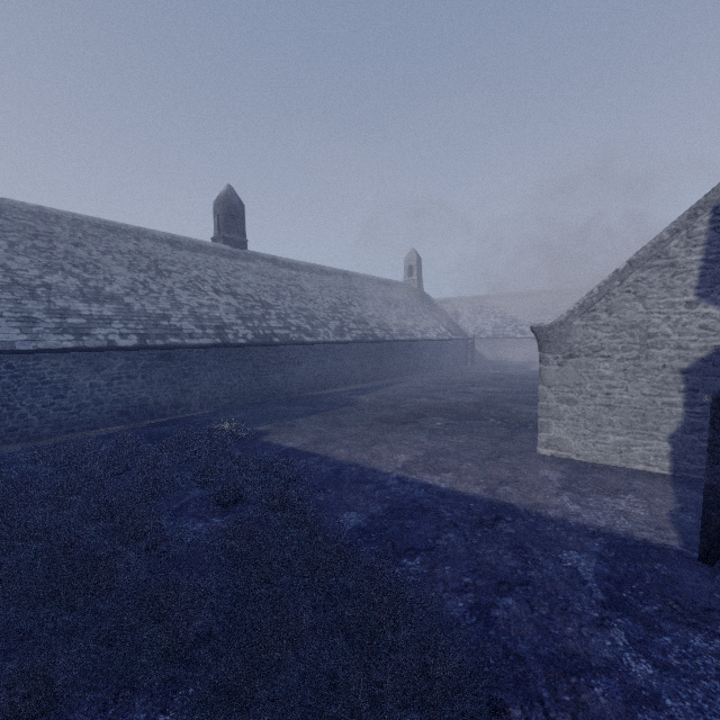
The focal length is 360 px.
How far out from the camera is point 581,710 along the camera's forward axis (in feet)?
9.59

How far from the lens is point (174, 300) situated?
53.4 feet

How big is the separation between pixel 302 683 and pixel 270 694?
1.05ft

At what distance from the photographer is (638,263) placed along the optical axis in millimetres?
7875

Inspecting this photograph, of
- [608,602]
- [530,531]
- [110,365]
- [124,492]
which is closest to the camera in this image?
[608,602]

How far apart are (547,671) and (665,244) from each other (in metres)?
8.31

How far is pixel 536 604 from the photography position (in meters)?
4.08

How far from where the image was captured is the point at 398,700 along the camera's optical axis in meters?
2.63

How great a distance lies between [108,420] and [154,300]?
5441 mm

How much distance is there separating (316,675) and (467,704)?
113 cm

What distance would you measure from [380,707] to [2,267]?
17.0 meters

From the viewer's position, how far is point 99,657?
10.3 ft

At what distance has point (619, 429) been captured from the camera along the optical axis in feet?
27.1

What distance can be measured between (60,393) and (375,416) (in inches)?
418

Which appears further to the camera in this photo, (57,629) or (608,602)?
(608,602)

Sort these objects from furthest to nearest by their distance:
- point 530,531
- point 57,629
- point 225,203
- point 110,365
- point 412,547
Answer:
point 225,203 → point 110,365 → point 530,531 → point 412,547 → point 57,629

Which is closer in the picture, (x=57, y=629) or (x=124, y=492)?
(x=57, y=629)

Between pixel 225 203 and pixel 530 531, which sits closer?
pixel 530 531

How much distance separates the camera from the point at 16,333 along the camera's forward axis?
36.3ft

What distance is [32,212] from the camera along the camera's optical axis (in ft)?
51.3

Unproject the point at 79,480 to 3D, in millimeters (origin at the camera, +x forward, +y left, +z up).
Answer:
(7090, 5528, -2382)

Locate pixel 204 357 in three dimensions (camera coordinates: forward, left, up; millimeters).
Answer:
(15453, 6688, 121)

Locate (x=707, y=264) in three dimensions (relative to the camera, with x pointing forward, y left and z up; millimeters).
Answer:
(7250, -6989, 1914)
